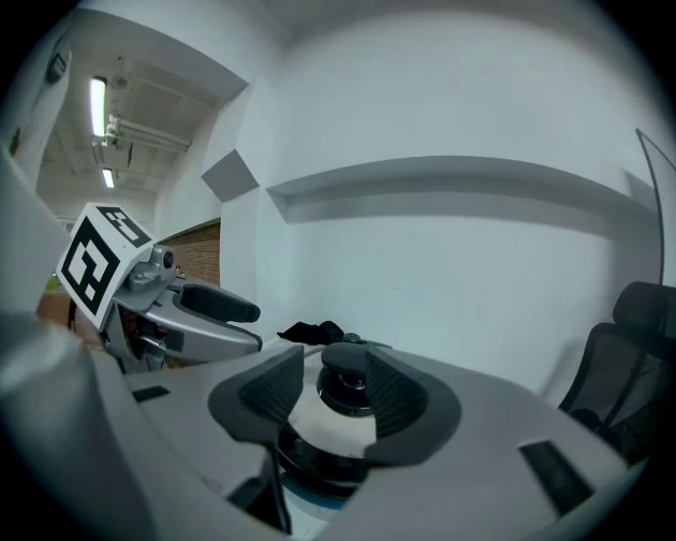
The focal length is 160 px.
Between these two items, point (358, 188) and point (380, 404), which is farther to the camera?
point (358, 188)

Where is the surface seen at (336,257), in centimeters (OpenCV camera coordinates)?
(-0.7, -6.0, 72.0)

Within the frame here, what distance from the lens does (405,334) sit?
60.8 centimetres

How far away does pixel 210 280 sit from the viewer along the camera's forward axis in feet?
4.435

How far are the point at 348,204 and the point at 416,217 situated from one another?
29.3cm

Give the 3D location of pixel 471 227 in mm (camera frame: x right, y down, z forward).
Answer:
(486, -157, 482)

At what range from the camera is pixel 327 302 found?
2.467 ft

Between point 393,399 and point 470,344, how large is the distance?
0.671 metres

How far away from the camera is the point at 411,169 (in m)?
0.486

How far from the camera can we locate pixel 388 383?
8.0 cm

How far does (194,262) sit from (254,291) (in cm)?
155.3

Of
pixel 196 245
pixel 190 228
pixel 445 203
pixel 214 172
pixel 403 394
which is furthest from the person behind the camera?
pixel 196 245

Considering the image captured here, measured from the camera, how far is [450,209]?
511 mm

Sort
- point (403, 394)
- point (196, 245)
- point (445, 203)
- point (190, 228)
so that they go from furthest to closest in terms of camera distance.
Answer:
point (196, 245) > point (190, 228) > point (445, 203) > point (403, 394)

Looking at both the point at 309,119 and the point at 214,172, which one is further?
the point at 214,172

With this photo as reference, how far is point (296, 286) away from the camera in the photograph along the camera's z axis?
2.707 feet

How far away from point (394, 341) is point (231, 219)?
3.363ft

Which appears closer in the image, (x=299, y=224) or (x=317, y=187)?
(x=317, y=187)

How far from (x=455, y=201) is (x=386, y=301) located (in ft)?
1.542

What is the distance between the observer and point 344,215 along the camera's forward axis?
69.0cm

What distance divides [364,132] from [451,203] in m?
0.406

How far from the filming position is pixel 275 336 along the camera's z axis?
31.27 inches

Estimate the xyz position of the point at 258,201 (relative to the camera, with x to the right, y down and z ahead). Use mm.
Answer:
(-370, -321, 673)
